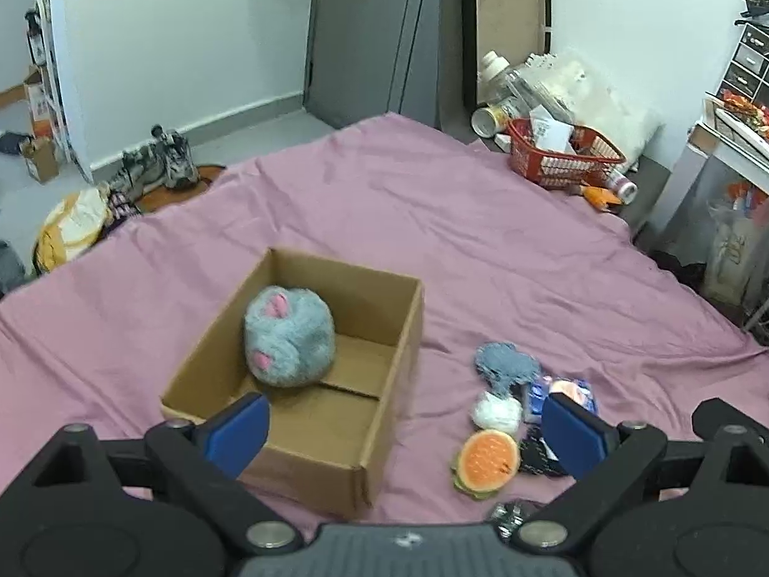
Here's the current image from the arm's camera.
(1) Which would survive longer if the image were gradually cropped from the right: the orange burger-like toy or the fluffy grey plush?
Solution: the fluffy grey plush
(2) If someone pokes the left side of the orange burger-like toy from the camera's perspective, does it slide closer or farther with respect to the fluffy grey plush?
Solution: farther
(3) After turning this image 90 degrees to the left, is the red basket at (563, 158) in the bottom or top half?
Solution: top
